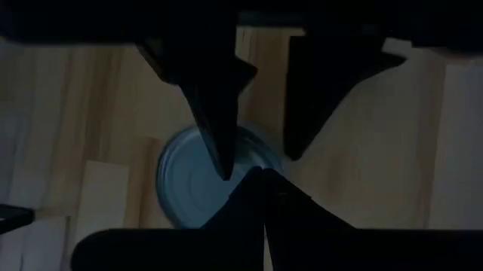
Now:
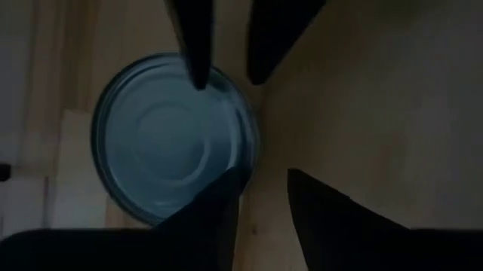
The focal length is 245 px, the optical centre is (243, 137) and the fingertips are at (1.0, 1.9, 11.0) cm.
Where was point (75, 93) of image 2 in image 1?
[97, 148]
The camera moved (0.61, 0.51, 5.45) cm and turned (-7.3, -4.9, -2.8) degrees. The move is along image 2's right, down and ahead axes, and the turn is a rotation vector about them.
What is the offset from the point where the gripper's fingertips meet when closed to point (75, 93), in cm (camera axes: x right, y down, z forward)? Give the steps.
Same point in image 1: (97, 148)
Lens distortion: small
Without the rotation = (97, 148) rotated by (7.3, 4.9, 2.8) degrees = (124, 111)
Parallax in x = 124 − 75 = 49 px
Pixels from centre = 124 − 243 = -119 px
Depth = (focal length × move right − pixels from centre × move ahead) / parallax = (245 × 0.61 − (-119) × 5.45) / 49 = (149.45 − (-648.55)) / 49 = 798 / 49 = 16.3 cm
Right of the camera = (x − centre x) × depth / focal length = (75 − 243) × 16.3 / 245 = -11.2 cm
Down from the camera = (y − centre y) × depth / focal length = (93 − 137) × 16.3 / 245 = -2.9 cm
From the fingertips = (right, down, depth) − fingertips = (-11.2, -2.9, 16.3) − (1.0, 1.9, 11.0) = (-12.2, -4.8, 5.3) cm
Would the fingertips close on that exact spot? no
